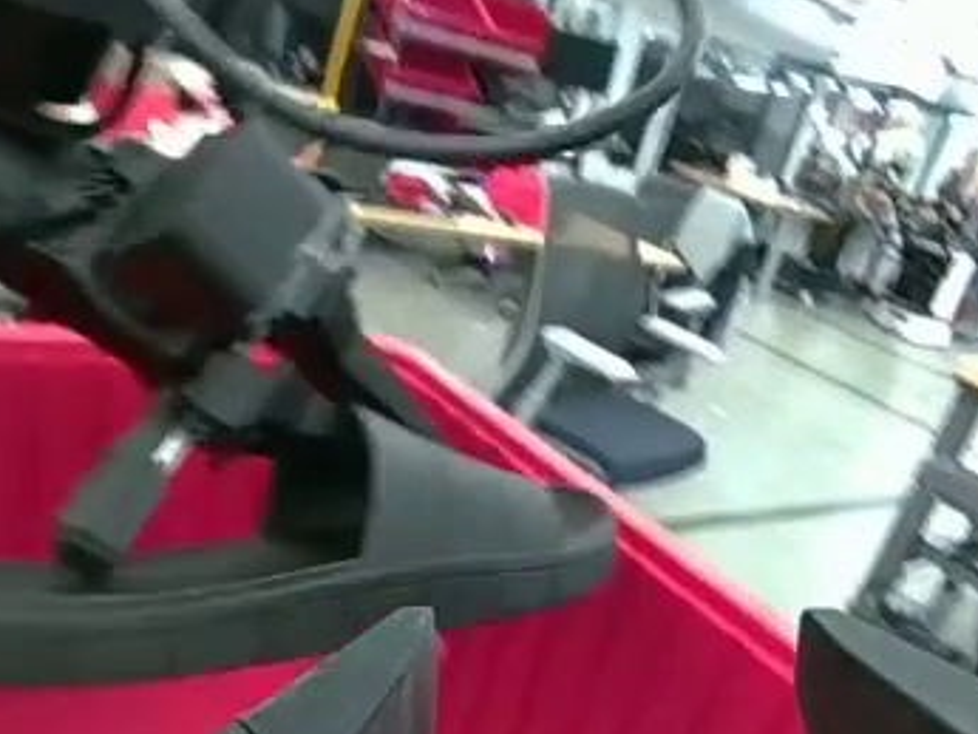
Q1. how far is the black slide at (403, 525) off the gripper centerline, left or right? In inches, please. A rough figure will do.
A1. 2 in to the left

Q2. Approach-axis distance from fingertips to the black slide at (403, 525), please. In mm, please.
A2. ~176 mm

